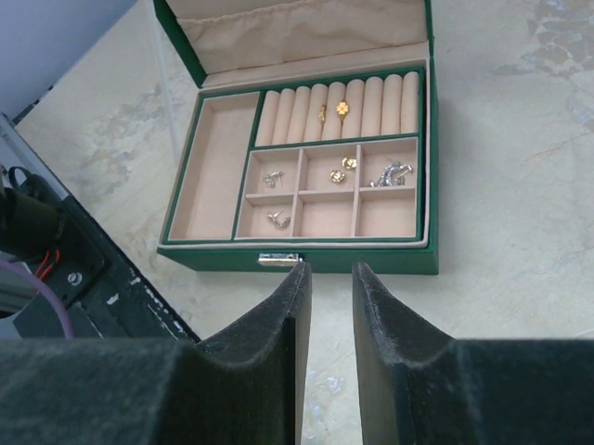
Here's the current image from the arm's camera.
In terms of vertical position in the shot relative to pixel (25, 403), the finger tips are further up.
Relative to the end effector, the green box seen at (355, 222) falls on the right.
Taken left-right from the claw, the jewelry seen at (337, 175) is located 0.003 metres right.
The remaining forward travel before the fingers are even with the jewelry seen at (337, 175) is 0.160 metres.
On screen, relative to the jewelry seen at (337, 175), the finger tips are lower.
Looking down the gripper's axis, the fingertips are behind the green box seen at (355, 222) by 0.109 metres.
